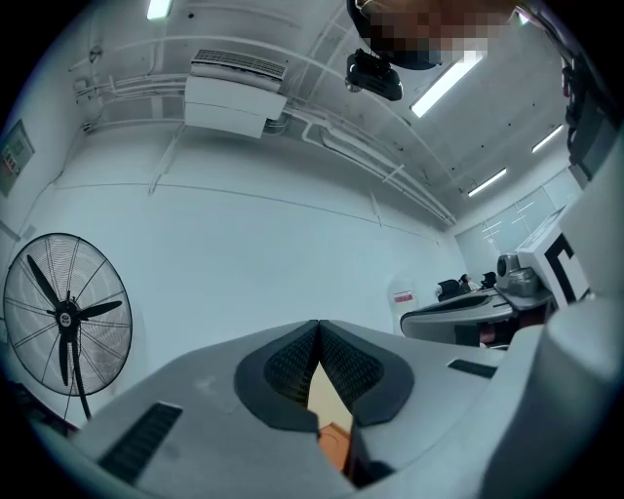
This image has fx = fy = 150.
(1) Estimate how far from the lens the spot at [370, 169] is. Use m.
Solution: 1.731 m
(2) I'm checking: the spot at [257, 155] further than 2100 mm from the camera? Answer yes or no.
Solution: No
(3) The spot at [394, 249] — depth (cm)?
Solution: 185.7 cm
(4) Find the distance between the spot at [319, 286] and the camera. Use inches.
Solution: 44.2 in
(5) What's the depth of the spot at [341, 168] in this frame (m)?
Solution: 2.096 m
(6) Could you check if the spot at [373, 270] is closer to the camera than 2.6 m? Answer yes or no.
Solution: Yes
